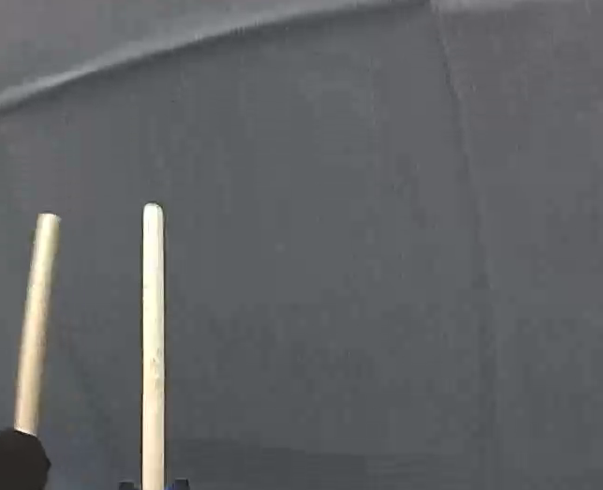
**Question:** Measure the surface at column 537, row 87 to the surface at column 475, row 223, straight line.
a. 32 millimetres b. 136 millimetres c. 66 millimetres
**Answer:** c.

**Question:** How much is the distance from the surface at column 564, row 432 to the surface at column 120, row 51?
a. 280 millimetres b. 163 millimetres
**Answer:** a.

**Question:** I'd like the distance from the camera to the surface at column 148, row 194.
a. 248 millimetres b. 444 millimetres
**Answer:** a.

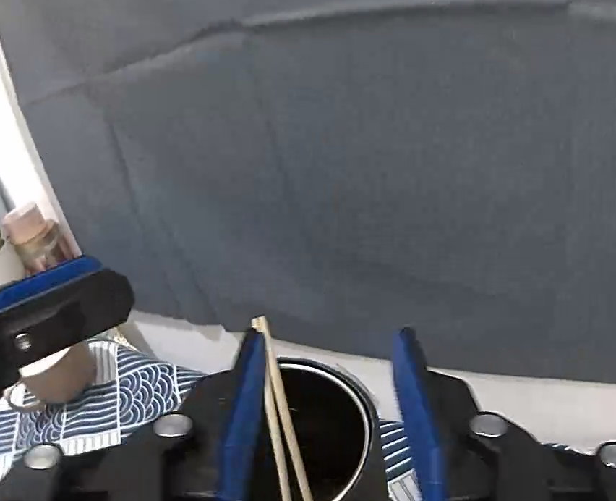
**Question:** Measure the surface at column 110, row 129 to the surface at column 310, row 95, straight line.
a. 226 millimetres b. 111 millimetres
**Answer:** a.

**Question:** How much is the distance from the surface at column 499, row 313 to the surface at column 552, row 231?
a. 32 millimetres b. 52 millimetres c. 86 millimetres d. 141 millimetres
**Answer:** c.

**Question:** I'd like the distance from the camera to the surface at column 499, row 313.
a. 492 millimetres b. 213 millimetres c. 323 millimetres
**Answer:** c.

